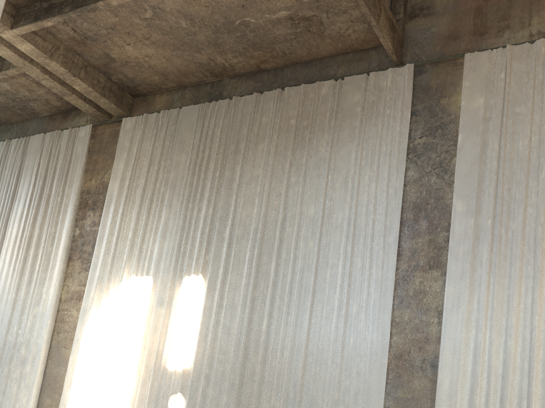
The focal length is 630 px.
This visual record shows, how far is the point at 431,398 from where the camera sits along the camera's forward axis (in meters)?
10.0

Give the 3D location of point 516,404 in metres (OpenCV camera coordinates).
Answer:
(3.74, 3.06, 9.25)

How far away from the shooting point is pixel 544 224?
10.1 meters

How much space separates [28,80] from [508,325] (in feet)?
43.6

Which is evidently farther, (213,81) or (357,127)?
(213,81)

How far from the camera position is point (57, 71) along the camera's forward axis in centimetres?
1516

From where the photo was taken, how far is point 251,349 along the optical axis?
39.4ft

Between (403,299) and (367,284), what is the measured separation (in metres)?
0.69

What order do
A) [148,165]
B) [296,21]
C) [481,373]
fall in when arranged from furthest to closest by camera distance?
1. [148,165]
2. [296,21]
3. [481,373]

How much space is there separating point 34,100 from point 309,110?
8495mm

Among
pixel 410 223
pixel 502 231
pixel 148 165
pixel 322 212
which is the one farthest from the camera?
pixel 148 165

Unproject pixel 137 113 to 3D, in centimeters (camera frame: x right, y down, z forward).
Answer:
(-345, -227, 1659)

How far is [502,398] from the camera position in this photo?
9.34m

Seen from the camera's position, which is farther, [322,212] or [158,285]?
[158,285]

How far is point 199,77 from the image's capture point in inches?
611

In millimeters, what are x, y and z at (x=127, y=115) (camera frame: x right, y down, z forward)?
(-3723, -2230, 16679)

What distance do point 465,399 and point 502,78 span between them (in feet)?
18.8

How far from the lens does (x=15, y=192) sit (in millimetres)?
17822

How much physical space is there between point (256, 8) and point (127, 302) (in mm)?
6784

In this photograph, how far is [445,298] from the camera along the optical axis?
410 inches

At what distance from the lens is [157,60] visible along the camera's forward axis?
15.1m

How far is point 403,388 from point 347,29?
7164 mm

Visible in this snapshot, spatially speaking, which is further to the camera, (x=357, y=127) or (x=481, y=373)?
(x=357, y=127)
